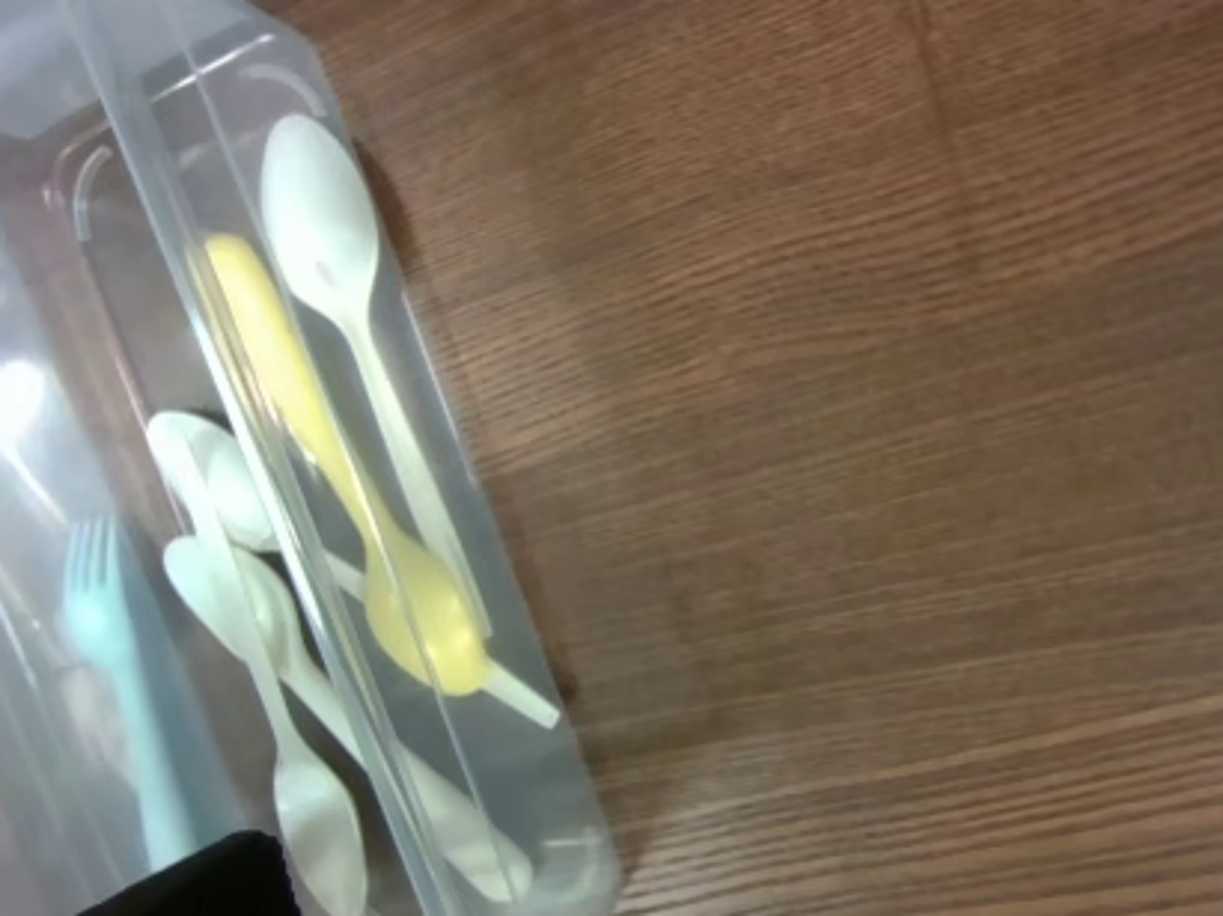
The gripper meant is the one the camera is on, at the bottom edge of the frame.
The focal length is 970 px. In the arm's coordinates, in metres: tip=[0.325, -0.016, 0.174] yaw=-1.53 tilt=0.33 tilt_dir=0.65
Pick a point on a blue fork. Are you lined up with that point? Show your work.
Blue fork: at (102, 634)
Where the gripper would land: (886, 551)
Gap right in the picture ≈ -0.274 m
Gap up in the picture ≈ -0.043 m
Picture right, in the arm's axes = (cos(yaw), sin(yaw)) = (cos(-1.53), sin(-1.53)) = (0.041, -0.999)
Picture up, in the arm's axes = (-sin(yaw), cos(yaw)) = (0.999, 0.041)
Move = gap right * picture right + gap up * picture up = -0.274 * (0.041, -0.999) + (-0.043) * (0.999, 0.041) = (-0.054, 0.272) m
New position = tip + move = (0.325, -0.016) + (-0.054, 0.272) = (0.271, 0.256) m
Length of the move = sqrt((-0.054)^2 + 0.272^2) = 0.277 m
Lined up (within 0.02 m)? 0.277 >= 0.02, so no
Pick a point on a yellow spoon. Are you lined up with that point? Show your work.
Yellow spoon: at (453, 664)
Where the gripper would land: (886, 551)
Gap right in the picture ≈ -0.129 m
Gap up in the picture ≈ -0.039 m
Picture right, in the arm's axes = (cos(yaw), sin(yaw)) = (cos(-1.53), sin(-1.53)) = (0.041, -0.999)
Picture up, in the arm's axes = (-sin(yaw), cos(yaw)) = (0.999, 0.041)
Move = gap right * picture right + gap up * picture up = -0.129 * (0.041, -0.999) + (-0.039) * (0.999, 0.041) = (-0.044, 0.127) m
New position = tip + move = (0.325, -0.016) + (-0.044, 0.127) = (0.281, 0.111) m
Length of the move = sqrt((-0.044)^2 + 0.127^2) = 0.134 m
Lined up (within 0.02 m)? 0.134 >= 0.02, so no
